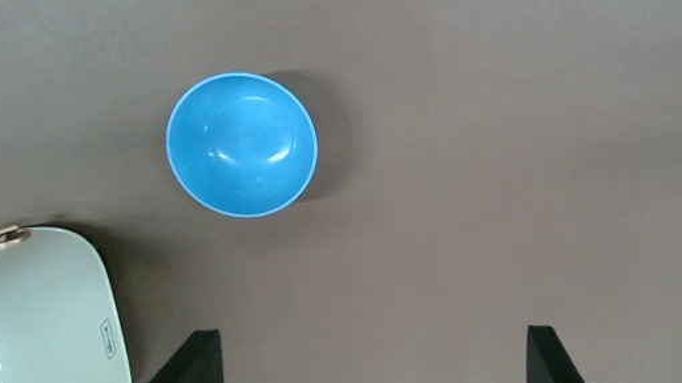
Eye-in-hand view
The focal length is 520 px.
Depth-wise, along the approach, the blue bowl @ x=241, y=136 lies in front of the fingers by 34.2 centimetres.
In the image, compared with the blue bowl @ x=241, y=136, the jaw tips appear lower.
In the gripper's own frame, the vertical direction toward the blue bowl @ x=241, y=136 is up.
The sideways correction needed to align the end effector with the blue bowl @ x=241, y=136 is 15.4 centimetres left.
